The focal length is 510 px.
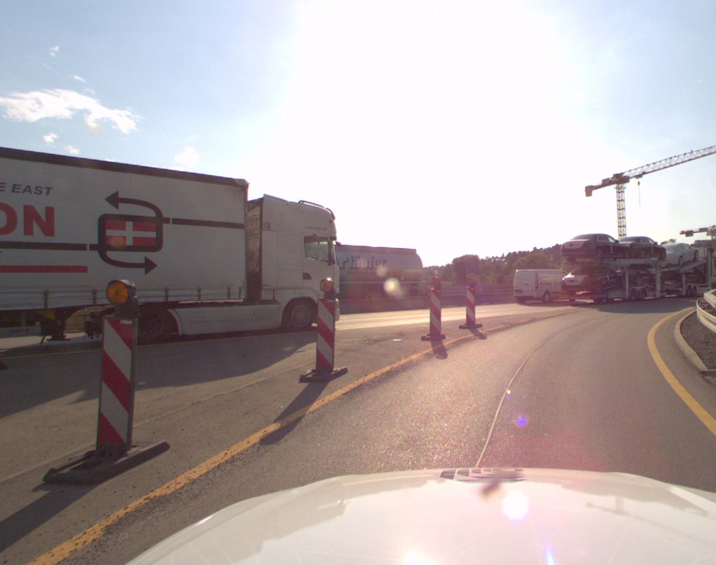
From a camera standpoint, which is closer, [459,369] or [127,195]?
[459,369]

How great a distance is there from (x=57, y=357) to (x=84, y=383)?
351 centimetres

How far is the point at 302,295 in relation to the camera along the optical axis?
1507 cm

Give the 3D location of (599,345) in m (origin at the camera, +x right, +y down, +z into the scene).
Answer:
(5.19, 1.34, 10.01)

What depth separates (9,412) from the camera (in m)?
6.72

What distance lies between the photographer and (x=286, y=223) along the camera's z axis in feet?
48.8

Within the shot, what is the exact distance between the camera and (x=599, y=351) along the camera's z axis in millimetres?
9202

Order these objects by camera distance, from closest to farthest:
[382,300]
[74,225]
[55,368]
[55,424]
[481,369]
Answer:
[55,424] < [481,369] < [55,368] < [74,225] < [382,300]

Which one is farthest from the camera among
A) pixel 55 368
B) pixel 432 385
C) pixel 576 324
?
pixel 576 324

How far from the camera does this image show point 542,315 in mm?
18764

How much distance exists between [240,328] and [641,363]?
9.91m

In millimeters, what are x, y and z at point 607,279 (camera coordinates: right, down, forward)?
(13493, -170, 25131)

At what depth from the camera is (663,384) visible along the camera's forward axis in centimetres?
630

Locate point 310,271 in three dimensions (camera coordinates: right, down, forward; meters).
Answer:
(-1.21, -0.30, 15.22)

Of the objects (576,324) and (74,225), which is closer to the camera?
(74,225)

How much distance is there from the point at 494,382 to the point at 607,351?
3.70m

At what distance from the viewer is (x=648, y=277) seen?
28355mm

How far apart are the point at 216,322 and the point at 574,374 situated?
30.0 feet

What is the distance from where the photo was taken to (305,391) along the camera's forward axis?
7.11m

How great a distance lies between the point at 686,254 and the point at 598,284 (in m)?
12.6

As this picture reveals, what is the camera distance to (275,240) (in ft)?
48.2

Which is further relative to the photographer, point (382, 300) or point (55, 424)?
point (382, 300)

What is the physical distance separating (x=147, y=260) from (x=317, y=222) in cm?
454
